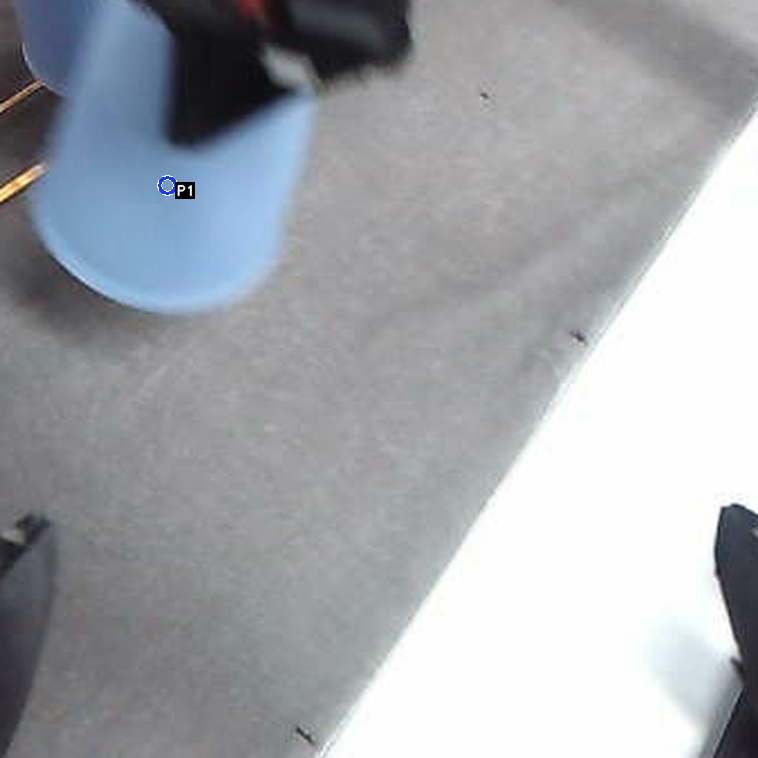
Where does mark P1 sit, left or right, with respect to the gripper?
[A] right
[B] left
[B] left
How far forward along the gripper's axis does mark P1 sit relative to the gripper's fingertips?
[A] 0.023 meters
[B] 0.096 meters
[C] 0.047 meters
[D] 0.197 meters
[D] 0.197 meters
